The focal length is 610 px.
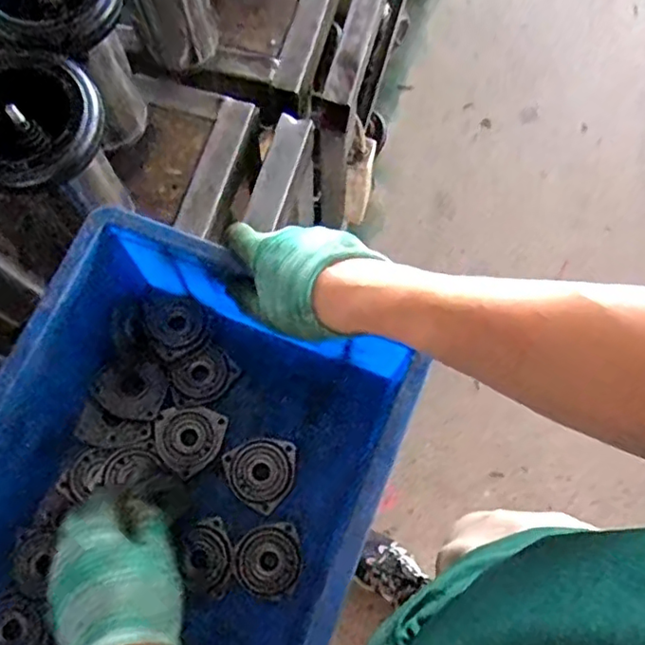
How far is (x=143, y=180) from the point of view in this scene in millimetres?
669

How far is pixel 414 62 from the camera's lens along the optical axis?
1550 millimetres

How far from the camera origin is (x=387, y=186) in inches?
53.61

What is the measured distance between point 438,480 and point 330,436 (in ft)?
2.737

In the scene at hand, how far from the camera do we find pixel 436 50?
61.28 inches

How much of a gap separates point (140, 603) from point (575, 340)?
1.044 ft

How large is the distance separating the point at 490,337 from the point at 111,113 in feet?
1.550

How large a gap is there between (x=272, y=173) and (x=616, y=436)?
455mm

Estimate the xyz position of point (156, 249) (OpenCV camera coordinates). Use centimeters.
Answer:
(-13.8, -6.0, 50.4)

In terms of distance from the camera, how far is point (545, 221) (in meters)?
1.556

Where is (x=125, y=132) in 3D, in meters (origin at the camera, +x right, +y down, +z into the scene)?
(-0.213, -0.206, 0.655)

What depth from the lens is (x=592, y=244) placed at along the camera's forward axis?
163.2cm

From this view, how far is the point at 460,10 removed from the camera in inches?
61.64

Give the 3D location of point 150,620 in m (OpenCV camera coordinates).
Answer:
(-0.112, 0.193, 0.393)

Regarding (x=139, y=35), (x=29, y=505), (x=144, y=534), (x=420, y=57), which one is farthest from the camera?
(x=420, y=57)

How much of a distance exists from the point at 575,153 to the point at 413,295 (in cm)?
152.9

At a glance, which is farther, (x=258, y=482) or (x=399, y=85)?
(x=399, y=85)

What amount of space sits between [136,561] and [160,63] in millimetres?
545

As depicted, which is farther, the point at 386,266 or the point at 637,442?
the point at 386,266

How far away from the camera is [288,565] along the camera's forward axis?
0.535 m

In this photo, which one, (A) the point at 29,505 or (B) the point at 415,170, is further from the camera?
(B) the point at 415,170

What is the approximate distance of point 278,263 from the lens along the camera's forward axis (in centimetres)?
43.4

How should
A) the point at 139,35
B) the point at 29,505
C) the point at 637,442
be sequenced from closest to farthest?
the point at 637,442 → the point at 29,505 → the point at 139,35
